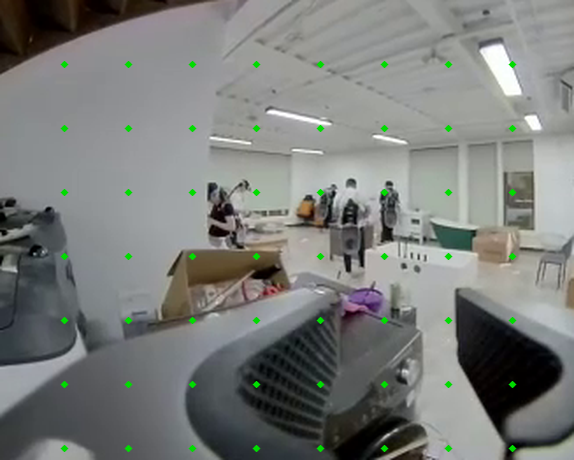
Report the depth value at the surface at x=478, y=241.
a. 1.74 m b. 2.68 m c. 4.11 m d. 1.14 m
c
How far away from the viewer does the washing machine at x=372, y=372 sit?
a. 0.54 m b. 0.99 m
a
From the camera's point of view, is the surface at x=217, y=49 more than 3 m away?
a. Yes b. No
b
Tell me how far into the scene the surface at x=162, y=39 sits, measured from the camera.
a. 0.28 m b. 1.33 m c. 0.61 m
b
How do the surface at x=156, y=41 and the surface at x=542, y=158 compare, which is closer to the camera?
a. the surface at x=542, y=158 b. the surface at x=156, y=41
b
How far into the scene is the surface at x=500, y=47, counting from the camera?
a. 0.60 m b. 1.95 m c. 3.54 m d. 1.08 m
d
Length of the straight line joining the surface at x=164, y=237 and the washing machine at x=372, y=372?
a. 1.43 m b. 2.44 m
a
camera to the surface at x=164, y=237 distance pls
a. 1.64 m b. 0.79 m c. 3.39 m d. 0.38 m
a
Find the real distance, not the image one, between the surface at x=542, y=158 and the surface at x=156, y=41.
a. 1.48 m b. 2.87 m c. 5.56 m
c
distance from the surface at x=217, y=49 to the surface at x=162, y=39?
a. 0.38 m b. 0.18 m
a
